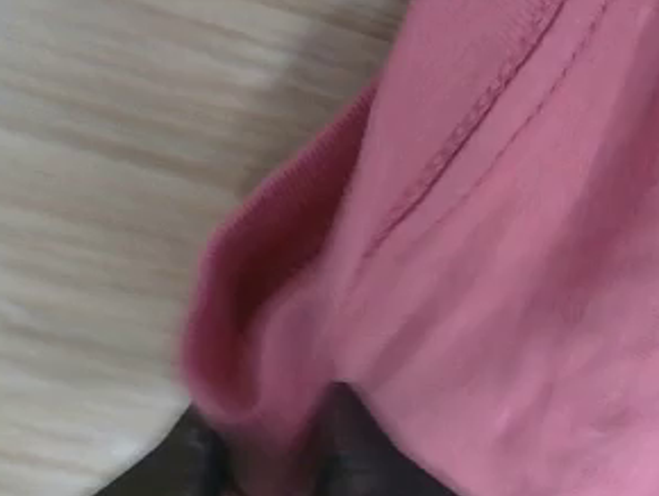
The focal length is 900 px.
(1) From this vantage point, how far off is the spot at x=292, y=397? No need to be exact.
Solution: It's roughly 6 inches from the lens.
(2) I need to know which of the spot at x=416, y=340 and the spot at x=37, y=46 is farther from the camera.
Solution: The spot at x=416, y=340, I'd say.
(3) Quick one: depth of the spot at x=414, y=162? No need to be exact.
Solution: Somewhere near 6 inches.
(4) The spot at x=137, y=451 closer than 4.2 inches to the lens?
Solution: No.
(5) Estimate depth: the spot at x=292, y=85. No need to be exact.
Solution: Its depth is about 5 inches.
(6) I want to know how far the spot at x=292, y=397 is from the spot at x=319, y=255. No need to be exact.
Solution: Close to 1 inch.
